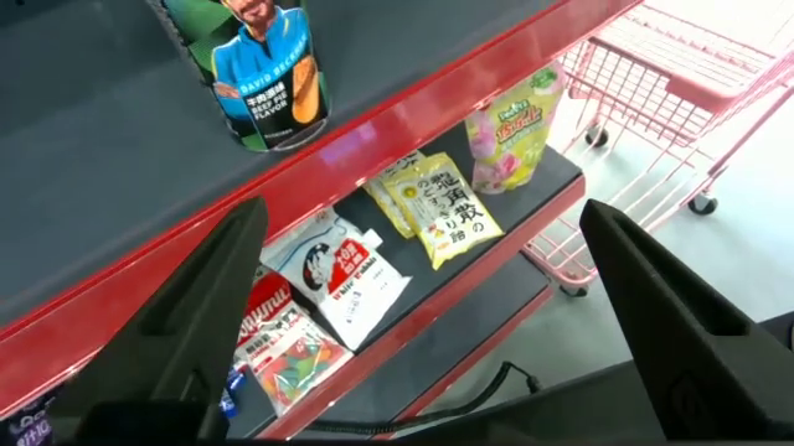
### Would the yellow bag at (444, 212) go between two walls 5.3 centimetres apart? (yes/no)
no

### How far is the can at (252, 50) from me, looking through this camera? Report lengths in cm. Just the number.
18.6

